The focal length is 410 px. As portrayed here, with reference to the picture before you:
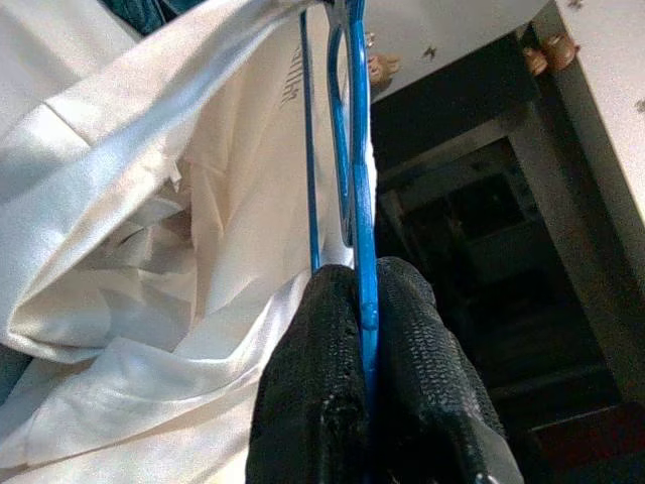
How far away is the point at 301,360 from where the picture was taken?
62mm

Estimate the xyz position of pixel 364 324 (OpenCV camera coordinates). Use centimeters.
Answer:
(0.7, 1.5, 6.9)

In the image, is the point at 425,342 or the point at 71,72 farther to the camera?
the point at 71,72

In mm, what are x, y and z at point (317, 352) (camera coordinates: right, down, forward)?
(0, 18, 62)

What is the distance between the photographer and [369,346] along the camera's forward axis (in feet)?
0.221

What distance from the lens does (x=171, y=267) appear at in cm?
31.8

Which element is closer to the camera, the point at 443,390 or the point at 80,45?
the point at 443,390

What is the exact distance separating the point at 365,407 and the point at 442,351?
0.049ft

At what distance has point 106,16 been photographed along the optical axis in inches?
16.77

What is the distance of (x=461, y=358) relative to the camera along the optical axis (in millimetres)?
65

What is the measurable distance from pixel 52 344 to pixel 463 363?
208mm

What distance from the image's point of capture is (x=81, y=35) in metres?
0.363

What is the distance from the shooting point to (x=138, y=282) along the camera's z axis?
11.31 inches

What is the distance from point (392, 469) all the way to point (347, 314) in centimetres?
2.4

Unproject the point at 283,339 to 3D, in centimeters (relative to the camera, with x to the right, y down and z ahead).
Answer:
(-0.6, 1.8, 7.1)

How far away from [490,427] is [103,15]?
51.1cm

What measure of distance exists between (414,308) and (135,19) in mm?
518

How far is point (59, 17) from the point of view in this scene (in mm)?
346

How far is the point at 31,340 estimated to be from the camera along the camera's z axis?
0.623 feet
